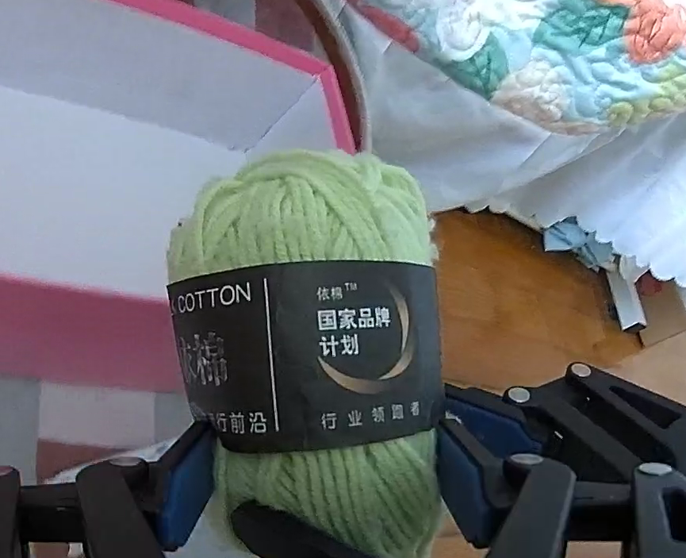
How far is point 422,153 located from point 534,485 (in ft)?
1.426

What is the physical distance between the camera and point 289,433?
11.3cm

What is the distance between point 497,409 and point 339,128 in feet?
0.839

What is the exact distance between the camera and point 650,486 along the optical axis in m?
0.082

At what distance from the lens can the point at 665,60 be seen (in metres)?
0.391

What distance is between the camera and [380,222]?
0.126 m

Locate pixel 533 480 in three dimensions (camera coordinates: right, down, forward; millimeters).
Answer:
(31, 33, 90)

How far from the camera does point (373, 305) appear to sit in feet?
0.393

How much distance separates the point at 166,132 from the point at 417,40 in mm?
195

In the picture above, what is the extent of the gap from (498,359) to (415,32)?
32.7 cm

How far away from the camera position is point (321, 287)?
0.117 metres

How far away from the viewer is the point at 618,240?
631 mm

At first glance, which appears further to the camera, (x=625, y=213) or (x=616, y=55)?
(x=625, y=213)

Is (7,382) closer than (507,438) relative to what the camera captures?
No

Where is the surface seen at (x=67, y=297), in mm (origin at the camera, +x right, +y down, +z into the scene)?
(-109, 7, 219)

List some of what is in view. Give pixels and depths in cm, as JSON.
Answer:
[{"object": "open pink box", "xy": [62, 139], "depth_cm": 35.7}]

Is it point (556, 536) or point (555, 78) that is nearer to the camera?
point (556, 536)

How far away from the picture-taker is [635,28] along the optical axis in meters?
0.379
